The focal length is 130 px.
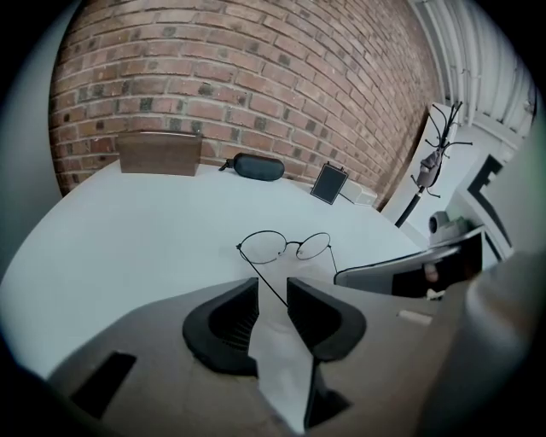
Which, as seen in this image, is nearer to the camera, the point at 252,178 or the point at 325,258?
the point at 325,258

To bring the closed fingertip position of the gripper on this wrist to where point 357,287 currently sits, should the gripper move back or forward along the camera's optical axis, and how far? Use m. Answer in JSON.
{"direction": "back", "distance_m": 0.018}

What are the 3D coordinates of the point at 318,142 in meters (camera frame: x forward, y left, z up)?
(0.486, -0.189, 0.308)

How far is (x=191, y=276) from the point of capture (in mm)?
118

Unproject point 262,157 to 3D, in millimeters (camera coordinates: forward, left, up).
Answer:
(375, 35, 179)

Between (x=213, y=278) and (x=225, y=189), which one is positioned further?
(x=225, y=189)

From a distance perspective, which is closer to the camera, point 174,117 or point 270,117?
point 174,117

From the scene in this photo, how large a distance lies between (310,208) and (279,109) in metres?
0.344

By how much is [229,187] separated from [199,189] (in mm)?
72

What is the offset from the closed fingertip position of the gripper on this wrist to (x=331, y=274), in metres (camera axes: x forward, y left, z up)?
(0.073, -0.083, -0.039)

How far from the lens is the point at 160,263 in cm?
11.2

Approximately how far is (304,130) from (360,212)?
0.409 m

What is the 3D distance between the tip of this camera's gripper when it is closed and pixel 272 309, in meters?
0.048

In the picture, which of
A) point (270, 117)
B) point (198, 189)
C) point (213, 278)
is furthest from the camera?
point (270, 117)

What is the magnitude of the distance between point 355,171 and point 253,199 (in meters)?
0.695

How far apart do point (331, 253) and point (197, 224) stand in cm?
23.3

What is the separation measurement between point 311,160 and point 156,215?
56.1cm

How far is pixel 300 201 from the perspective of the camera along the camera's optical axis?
36.8 centimetres

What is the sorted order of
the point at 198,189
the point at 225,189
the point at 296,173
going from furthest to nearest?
the point at 296,173 > the point at 225,189 > the point at 198,189

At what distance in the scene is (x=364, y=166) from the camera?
684 mm

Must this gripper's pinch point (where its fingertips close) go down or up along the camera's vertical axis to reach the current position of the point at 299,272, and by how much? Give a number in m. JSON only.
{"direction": "down", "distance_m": 0.025}

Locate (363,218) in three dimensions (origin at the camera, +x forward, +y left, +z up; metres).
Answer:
(0.439, -0.343, -0.012)

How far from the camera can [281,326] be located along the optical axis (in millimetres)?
107

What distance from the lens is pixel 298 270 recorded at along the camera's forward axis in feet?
0.558

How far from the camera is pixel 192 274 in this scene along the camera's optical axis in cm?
12.0

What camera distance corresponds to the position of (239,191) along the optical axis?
297 mm

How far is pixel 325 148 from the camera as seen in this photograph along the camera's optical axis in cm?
51.4
